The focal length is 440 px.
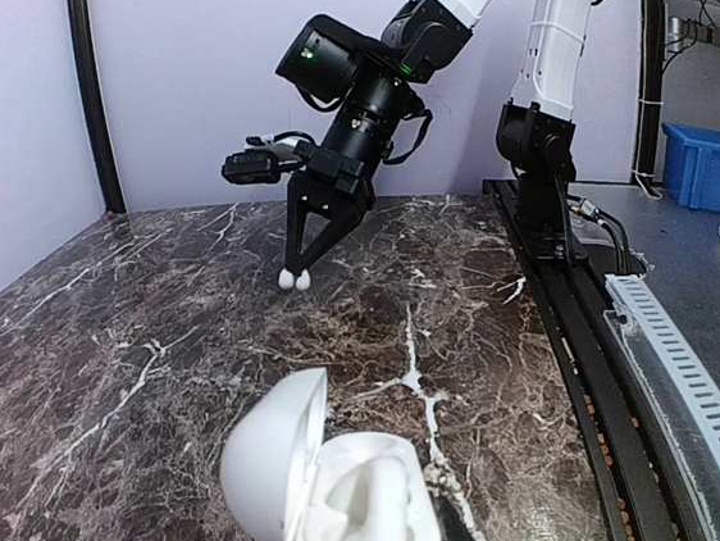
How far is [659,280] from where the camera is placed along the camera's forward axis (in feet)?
1.28

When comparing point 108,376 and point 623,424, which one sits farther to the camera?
point 108,376

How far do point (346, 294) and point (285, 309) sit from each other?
61 millimetres

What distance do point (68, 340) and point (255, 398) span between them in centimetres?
23.9

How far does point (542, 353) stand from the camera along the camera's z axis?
31.8 centimetres

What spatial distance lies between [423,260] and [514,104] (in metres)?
0.21

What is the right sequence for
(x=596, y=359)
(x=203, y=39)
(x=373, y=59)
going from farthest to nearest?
1. (x=203, y=39)
2. (x=373, y=59)
3. (x=596, y=359)

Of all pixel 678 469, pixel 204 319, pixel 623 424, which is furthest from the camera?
pixel 204 319

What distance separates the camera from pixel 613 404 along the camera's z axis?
25.8cm

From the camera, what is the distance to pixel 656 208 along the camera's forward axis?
57.0 centimetres

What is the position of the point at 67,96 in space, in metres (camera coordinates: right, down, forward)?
(-0.554, -0.334, 0.663)

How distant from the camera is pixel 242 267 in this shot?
1.612 feet

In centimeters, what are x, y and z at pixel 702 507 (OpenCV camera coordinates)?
(19.5, 13.1, 17.0)

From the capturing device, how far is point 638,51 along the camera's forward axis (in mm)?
573

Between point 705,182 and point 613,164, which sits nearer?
point 705,182

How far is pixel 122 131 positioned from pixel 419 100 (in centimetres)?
64.8

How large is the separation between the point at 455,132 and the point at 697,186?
1.348ft

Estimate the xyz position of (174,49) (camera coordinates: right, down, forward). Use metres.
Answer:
(-0.330, -0.398, 0.673)

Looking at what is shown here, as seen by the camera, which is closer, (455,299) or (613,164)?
(455,299)

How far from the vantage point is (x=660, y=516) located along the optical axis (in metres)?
0.18

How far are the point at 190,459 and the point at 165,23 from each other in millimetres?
733

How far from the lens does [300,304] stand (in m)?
0.41

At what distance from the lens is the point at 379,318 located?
1.250 ft
